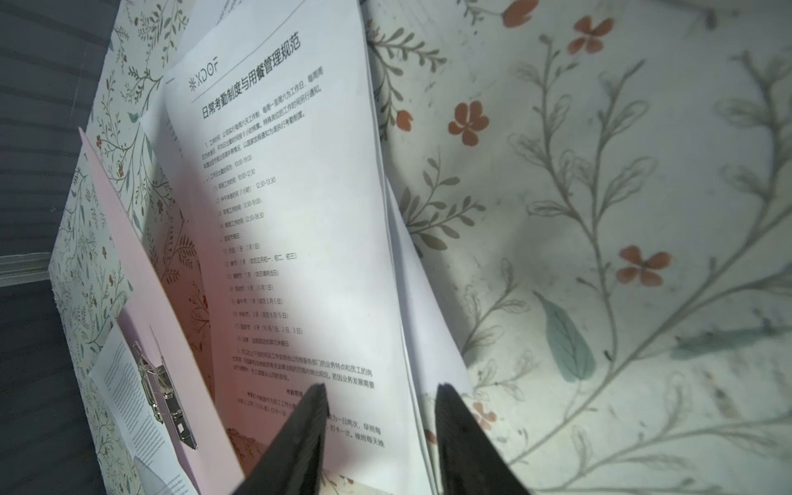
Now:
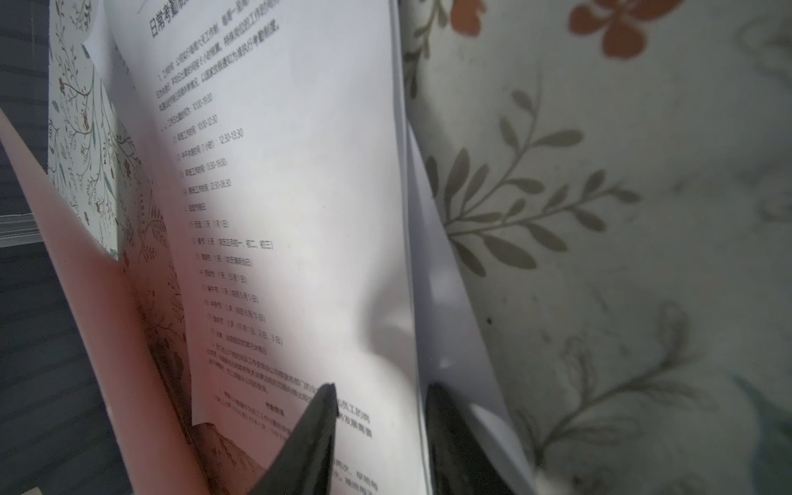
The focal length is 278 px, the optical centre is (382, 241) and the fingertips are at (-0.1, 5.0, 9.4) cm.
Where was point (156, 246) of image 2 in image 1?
[182, 268]
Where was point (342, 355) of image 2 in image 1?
[350, 328]
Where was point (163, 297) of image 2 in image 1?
[183, 312]
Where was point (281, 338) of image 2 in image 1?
[301, 328]
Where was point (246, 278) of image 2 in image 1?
[273, 285]
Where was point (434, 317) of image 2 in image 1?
[407, 284]
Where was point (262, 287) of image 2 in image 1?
[286, 290]
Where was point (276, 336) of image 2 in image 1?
[297, 328]
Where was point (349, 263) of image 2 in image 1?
[353, 258]
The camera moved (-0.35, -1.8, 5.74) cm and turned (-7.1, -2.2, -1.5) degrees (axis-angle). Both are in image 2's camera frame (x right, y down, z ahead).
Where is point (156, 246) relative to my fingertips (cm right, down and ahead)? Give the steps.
Match in image 1: (182, 268)
Lens distortion: small
Without the rotation = (182, 268) rotated by (7.1, 2.2, 1.5) degrees = (198, 228)
Shift in x = 198 - 156 = 42 px
Pixels from centre = 198 - 382 = -184 px
Depth = (focal length * move right - pixels from centre * move ahead) / shift = (278 * (-0.35) - (-184) * 5.74) / 42 = (-97.3 - (-1056.16)) / 42 = 958.86 / 42 = 22.8 cm
Right of the camera = (x - centre x) * depth / focal length = (156 - 382) * 22.8 / 278 = -18.5 cm
Down from the camera = (y - centre y) * depth / focal length = (246 - 241) * 22.8 / 278 = 0.4 cm
From the fingertips = (right, down, depth) - fingertips = (-18.5, 0.4, 22.8) - (-0.1, 5.0, 9.4) = (-18.4, -4.6, 13.4) cm
Between the fingers? no
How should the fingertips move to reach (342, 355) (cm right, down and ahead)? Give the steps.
Match in image 1: (350, 328)
Lens distortion: small
Without the rotation = (350, 328) rotated by (7.1, 2.2, 1.5) degrees = (360, 290)
Shift in y = 290 - 355 = -65 px
Pixels from centre = 290 - 241 = 49 px
Depth = (focal length * move down - pixels from centre * move ahead) / shift = (278 * (-1.8) - 49 * 5.74) / (-65) = (-500.4 - 281.26) / (-65) = -781.66 / (-65) = 12.0 cm
Right of the camera ≈ -1.7 cm
Down from the camera ≈ 4.6 cm
From the fingertips = (right, down, depth) - fingertips = (-1.7, 4.6, 12.0) - (-0.1, 5.0, 9.4) = (-1.6, -0.4, 2.6) cm
Between the fingers? no
